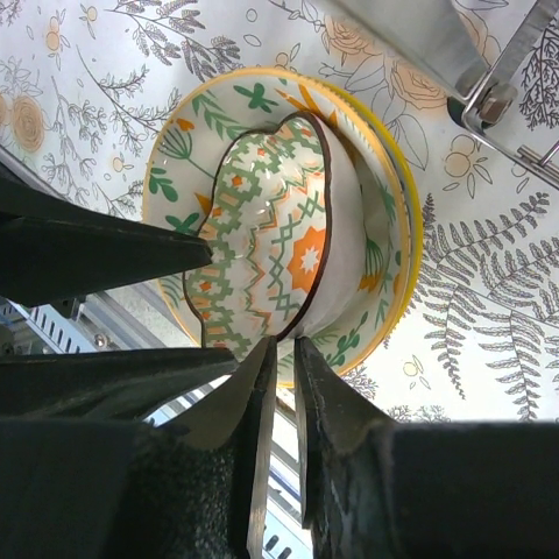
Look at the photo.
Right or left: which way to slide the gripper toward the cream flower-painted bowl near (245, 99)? left
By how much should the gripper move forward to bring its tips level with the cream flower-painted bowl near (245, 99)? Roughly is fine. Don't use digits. eight centimetres
